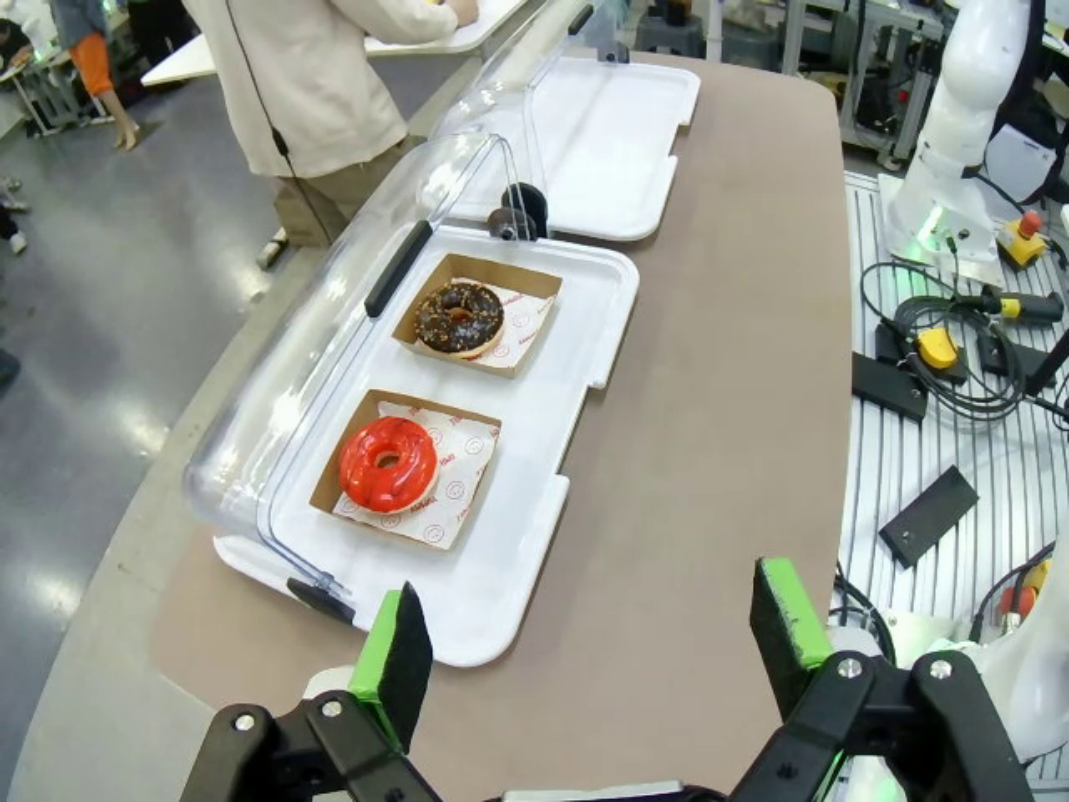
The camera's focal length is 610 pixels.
**Question:** If the photo is cropped starting at the lower edge, would the chocolate sprinkled donut at pixel column 461, row 316 be removed before the red glazed donut at pixel column 388, row 472?
**Answer:** No

**Question:** Suppose the wrist-camera picture is spun 180 degrees. Of the red glazed donut at pixel column 388, row 472 or the chocolate sprinkled donut at pixel column 461, row 316, which ends up closer to the image's top?
**Answer:** The red glazed donut

